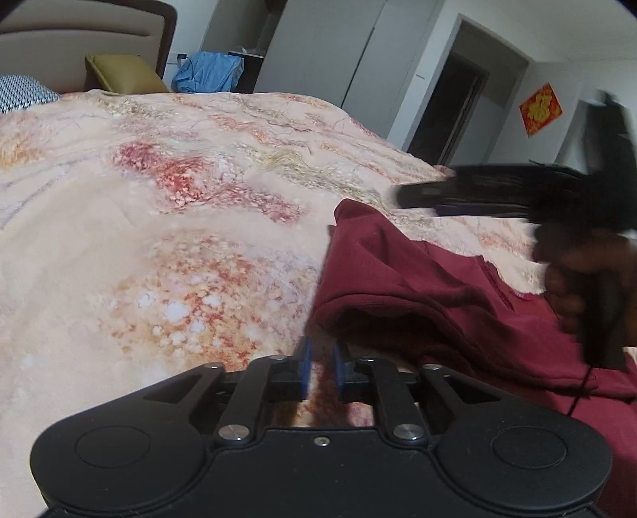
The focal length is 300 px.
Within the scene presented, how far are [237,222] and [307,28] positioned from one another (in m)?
2.711

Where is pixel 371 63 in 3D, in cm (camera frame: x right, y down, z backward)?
(42.5, -182.3, -208.1)

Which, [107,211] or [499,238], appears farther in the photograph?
[499,238]

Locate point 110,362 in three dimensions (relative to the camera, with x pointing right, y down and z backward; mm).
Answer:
(-91, 38, -100)

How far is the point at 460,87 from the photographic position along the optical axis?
3164mm

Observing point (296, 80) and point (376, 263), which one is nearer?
point (376, 263)

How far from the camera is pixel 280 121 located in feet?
2.807

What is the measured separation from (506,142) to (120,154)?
2.864 m

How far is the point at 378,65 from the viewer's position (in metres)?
2.085

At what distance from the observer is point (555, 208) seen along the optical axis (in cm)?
13.4

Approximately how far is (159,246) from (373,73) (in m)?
2.661

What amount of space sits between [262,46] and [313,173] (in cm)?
324.4

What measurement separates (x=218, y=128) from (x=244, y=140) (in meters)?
0.081

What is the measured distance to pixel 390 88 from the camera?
7.176ft

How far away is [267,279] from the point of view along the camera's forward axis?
0.186 m

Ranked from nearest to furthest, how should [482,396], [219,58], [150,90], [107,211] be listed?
1. [482,396]
2. [107,211]
3. [150,90]
4. [219,58]

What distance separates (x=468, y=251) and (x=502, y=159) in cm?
243.6

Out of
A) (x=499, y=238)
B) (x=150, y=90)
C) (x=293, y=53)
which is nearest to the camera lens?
(x=499, y=238)

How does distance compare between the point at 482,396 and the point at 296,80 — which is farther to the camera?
the point at 296,80

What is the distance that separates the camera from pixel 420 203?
15.4cm

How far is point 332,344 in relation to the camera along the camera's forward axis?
0.540 ft

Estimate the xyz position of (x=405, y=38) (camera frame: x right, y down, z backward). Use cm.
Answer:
(72.6, -204.8, -191.1)

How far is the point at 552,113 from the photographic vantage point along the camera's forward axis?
1.540 meters
